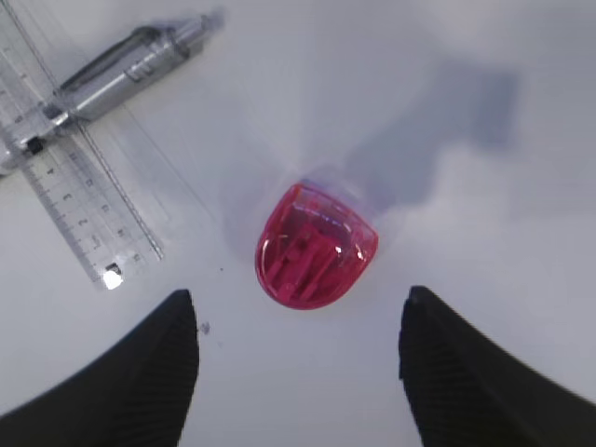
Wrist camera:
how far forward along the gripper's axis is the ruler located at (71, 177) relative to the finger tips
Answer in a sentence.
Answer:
The approach-axis offset between the TCP and the ruler located at (71, 177) is 5.6 cm.
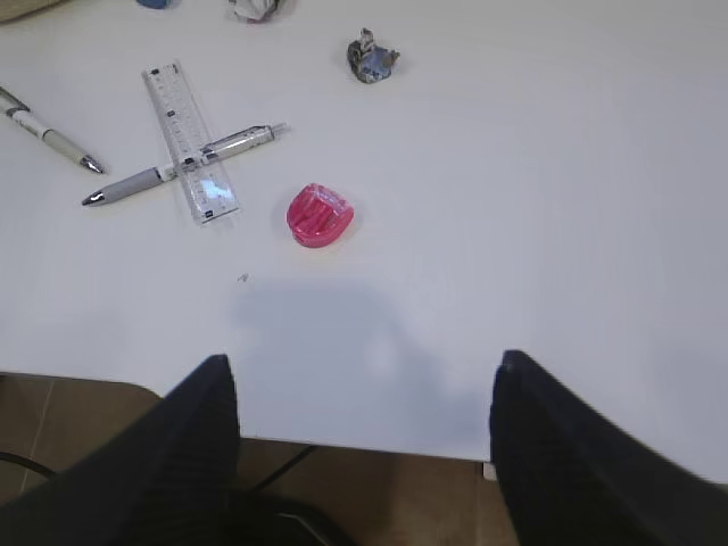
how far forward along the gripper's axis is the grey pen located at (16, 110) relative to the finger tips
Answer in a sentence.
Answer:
The approach-axis offset between the TCP and the grey pen located at (16, 110) is 32.7 cm.
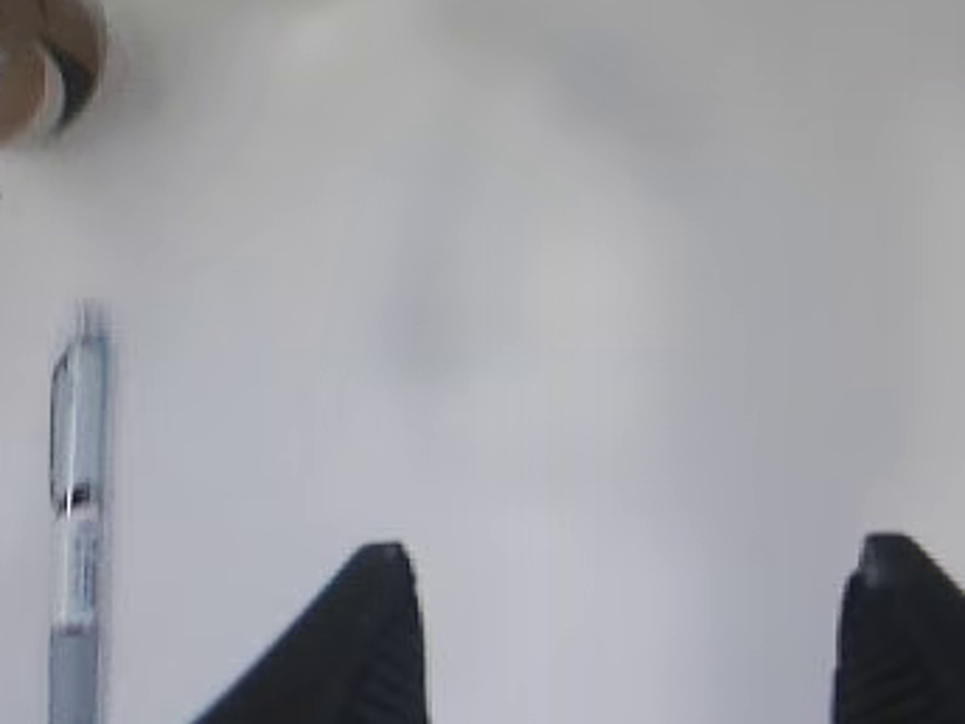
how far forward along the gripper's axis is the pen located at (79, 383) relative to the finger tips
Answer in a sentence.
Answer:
The approach-axis offset between the TCP and the pen located at (79, 383) is 26.4 cm.
